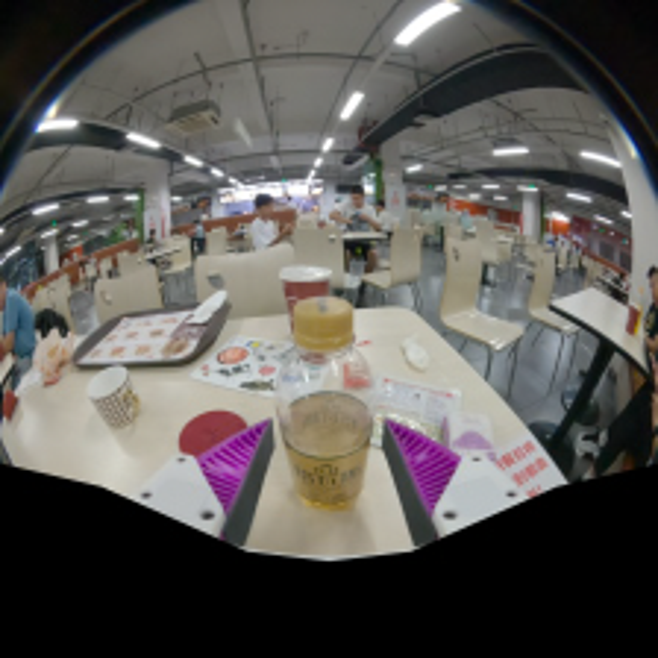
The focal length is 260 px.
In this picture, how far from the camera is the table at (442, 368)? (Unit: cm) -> around 37.3 cm
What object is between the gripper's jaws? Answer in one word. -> Bottle
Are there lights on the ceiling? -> Yes, several lights are on along the ceiling.
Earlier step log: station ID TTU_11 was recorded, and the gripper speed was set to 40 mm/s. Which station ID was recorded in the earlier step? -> The recorded station ID was TTU_11.
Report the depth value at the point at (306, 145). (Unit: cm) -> around 567.0 cm
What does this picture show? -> It shows a gripper at a pale table in a large dining hall, with a tray, cups and papers on the table and people seated in the background.
